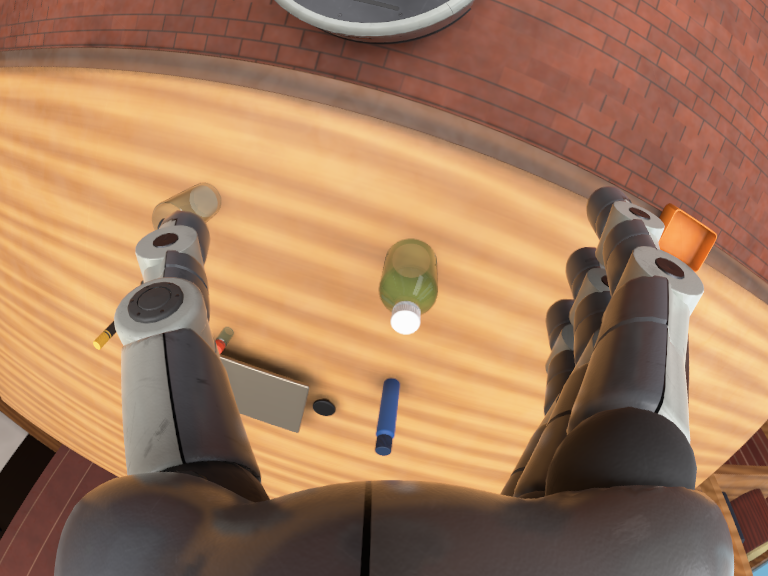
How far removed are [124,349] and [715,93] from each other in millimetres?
1544

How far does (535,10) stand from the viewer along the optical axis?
32.22 inches

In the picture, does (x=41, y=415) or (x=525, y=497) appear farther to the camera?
(x=41, y=415)

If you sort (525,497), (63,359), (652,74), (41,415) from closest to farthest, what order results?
(525,497)
(63,359)
(652,74)
(41,415)

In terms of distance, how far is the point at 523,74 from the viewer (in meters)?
0.924

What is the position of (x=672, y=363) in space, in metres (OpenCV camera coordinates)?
(0.054, 0.014, 0.056)

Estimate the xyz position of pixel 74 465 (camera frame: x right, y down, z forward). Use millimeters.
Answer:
(-2101, 1205, 1778)

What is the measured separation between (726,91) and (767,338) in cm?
94.2

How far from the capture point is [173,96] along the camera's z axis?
385 mm

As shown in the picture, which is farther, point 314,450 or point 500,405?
point 314,450

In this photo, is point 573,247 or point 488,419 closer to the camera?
point 573,247

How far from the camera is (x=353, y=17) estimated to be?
68.7cm

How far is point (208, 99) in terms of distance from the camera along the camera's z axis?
38.6 centimetres

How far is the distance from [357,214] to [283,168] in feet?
0.345

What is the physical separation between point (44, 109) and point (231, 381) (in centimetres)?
56.3

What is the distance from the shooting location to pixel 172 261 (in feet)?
0.378

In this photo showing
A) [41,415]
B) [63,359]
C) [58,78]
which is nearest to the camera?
[58,78]

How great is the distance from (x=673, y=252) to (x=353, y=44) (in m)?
0.963

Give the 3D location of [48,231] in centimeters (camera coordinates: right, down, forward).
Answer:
(-62.4, -10.5, 50.9)

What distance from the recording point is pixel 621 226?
10.7cm

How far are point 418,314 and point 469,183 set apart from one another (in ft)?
0.546

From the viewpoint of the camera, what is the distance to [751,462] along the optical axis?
1479 millimetres

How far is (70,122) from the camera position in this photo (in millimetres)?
403
